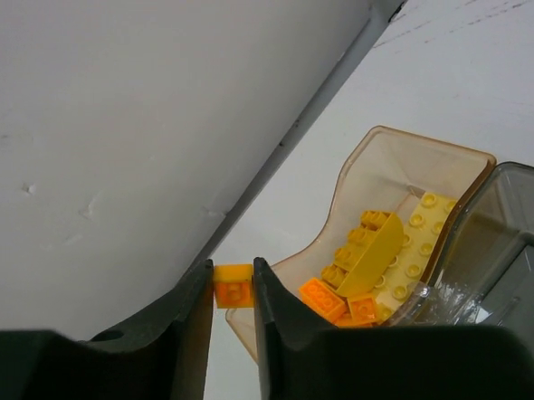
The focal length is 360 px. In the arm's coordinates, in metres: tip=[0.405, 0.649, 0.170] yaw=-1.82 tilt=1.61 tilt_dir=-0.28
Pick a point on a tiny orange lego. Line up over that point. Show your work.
Tiny orange lego: pixel (233, 288)
Where the gripper would land: (233, 265)
Error right in the image ≈ 0.001 m
Error up in the image ≈ -0.012 m
Image right, in the arm's axes = (cos(yaw), sin(yaw)) = (cos(-1.82), sin(-1.82)) = (-0.247, -0.969)
Image up, in the arm's axes = (-sin(yaw), cos(yaw)) = (0.969, -0.247)
Move = error right × image right + error up × image up = 0.001 × (-0.247, -0.969) + (-0.012) × (0.969, -0.247) = (-0.012, 0.002) m
Target = tip + move = (0.405, 0.649) + (-0.012, 0.002) = (0.393, 0.651) m
Distance to move = √((-0.012)² + 0.002²) = 0.012 m
Already lined up (within 0.02 m)? 0.012 < 0.02, so yes
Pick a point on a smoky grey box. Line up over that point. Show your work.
Smoky grey box: pixel (498, 235)
Where the gripper would land: (233, 265)
Error right in the image ≈ 0.101 m
Error up in the image ≈ 0.046 m
Image right, in the arm's axes = (cos(yaw), sin(yaw)) = (cos(-1.82), sin(-1.82)) = (-0.247, -0.969)
Image up, in the arm's axes = (-sin(yaw), cos(yaw)) = (0.969, -0.247)
Move = error right × image right + error up × image up = 0.101 × (-0.247, -0.969) + 0.046 × (0.969, -0.247) = (0.020, -0.109) m
Target = tip + move = (0.405, 0.649) + (0.020, -0.109) = (0.425, 0.540) m
Distance to move = √(0.020² + (-0.109)²) = 0.111 m
Already lined up (within 0.02 m)? 0.111 ≥ 0.02, so no
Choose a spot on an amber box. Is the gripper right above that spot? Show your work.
Amber box: pixel (380, 149)
Where the gripper would land: (233, 265)
Error right in the image ≈ 0.064 m
Error up in the image ≈ 0.105 m
Image right, in the arm's axes = (cos(yaw), sin(yaw)) = (cos(-1.82), sin(-1.82)) = (-0.247, -0.969)
Image up, in the arm's axes = (-sin(yaw), cos(yaw)) = (0.969, -0.247)
Move = error right × image right + error up × image up = 0.064 × (-0.247, -0.969) + 0.105 × (0.969, -0.247) = (0.086, -0.088) m
Target = tip + move = (0.405, 0.649) + (0.086, -0.088) = (0.491, 0.561) m
Distance to move = √(0.086² + (-0.088)²) = 0.123 m
Lined up (within 0.02 m)? 0.123 ≥ 0.02, so no
